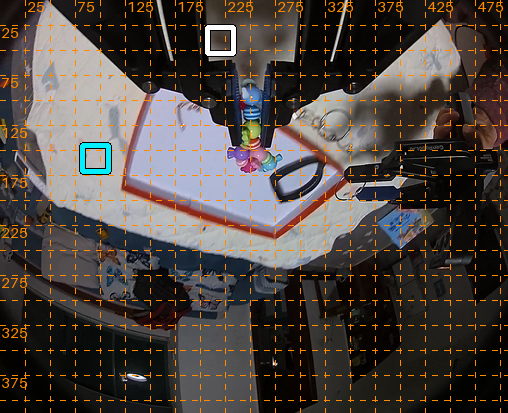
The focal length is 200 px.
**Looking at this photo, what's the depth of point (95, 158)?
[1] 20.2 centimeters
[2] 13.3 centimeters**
[1]

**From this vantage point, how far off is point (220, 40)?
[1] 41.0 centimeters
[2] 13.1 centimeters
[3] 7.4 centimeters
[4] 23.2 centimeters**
[2]

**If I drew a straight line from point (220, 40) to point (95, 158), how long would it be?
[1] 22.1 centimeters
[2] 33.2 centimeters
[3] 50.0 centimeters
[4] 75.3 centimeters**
[1]

